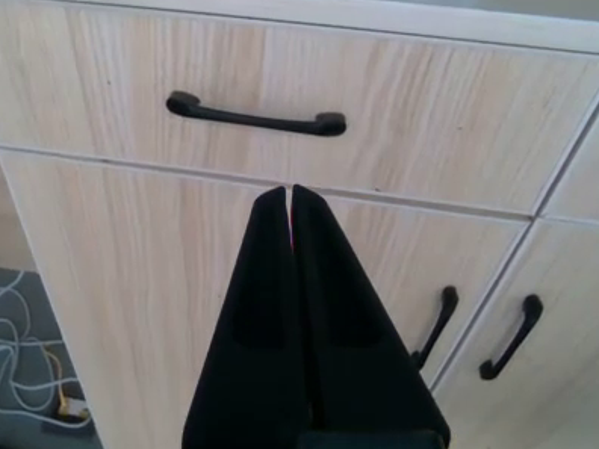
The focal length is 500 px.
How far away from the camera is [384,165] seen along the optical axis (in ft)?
1.174

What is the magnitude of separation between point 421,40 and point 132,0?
17.1 centimetres

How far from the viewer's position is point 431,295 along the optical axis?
0.448 m

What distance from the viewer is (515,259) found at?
411 millimetres

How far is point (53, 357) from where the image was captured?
1103mm

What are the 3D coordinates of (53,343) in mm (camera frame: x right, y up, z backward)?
(-575, -281, -1125)

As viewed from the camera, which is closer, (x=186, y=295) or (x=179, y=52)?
(x=179, y=52)

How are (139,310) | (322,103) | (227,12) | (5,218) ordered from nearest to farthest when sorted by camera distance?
(227,12) → (322,103) → (139,310) → (5,218)

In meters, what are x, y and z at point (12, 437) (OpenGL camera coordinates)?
(-0.591, -0.441, -0.984)

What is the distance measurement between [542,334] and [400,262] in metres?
0.160

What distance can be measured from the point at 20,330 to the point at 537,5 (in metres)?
1.224

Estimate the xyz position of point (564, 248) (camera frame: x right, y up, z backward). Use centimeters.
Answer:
(20.1, -1.8, -39.9)

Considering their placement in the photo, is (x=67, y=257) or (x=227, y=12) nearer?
(x=227, y=12)

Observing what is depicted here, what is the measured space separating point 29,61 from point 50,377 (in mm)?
953

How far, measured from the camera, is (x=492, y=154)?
34.6cm

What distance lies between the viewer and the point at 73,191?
0.399 meters

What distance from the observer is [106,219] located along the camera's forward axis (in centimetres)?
42.0

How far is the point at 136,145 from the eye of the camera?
1.191 ft

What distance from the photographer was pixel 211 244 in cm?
42.8

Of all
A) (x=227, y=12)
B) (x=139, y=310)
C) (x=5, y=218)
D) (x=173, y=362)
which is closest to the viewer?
(x=227, y=12)

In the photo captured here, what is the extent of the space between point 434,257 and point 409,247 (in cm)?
2.4

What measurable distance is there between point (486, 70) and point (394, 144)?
7.1 centimetres

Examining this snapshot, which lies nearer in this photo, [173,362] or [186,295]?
[186,295]
